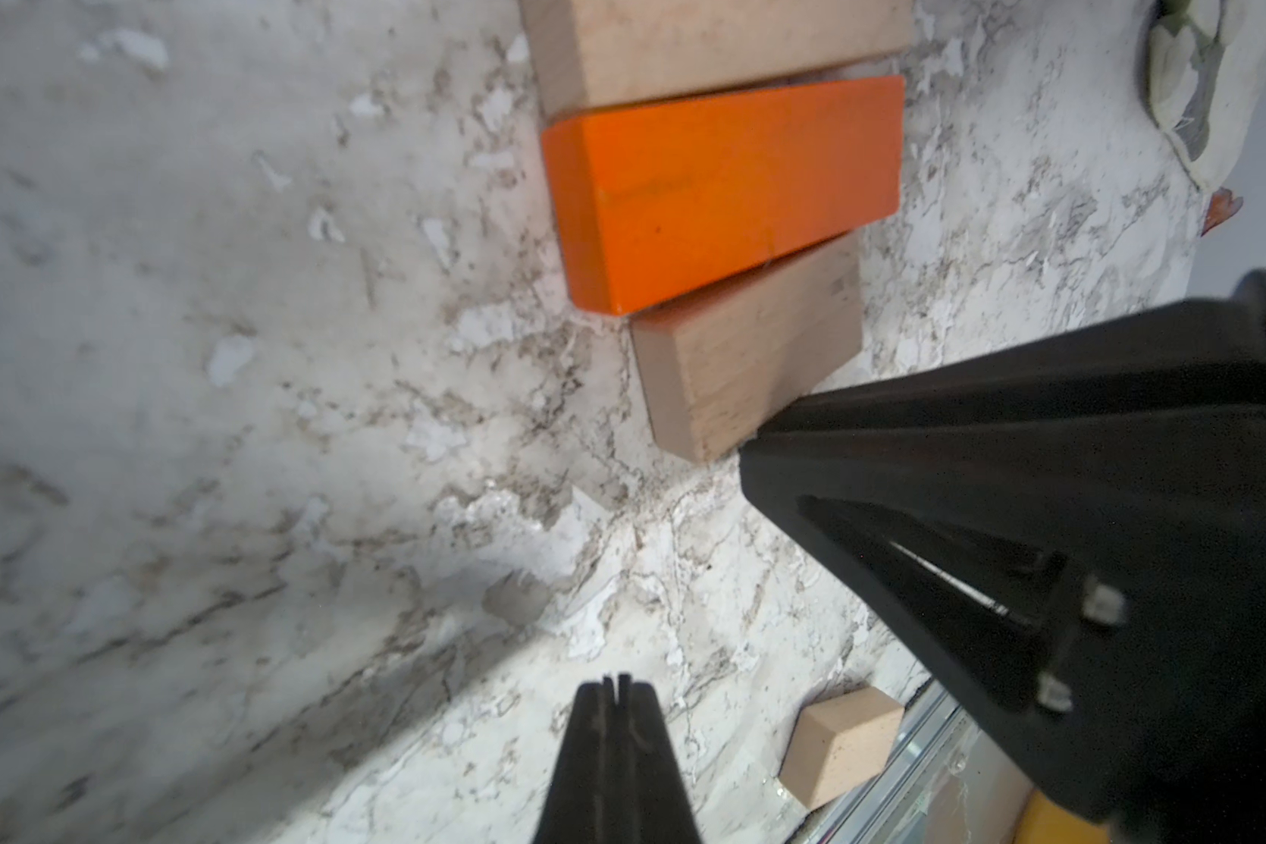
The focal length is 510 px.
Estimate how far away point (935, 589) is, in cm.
10.1
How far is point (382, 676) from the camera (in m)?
0.091
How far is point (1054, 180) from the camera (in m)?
0.216
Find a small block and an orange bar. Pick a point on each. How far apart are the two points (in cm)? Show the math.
Small block: at (842, 742), depth ≈ 18.3 cm
Orange bar: at (706, 186), depth ≈ 9.0 cm
Offset in the image plane ≈ 16.2 cm
Depth offset = 18.3 - 9.0 = 9.3 cm
Distance = √(offset in the image plane² + depth offset²) = √(16.2² + 9.3²) = 18.7 cm
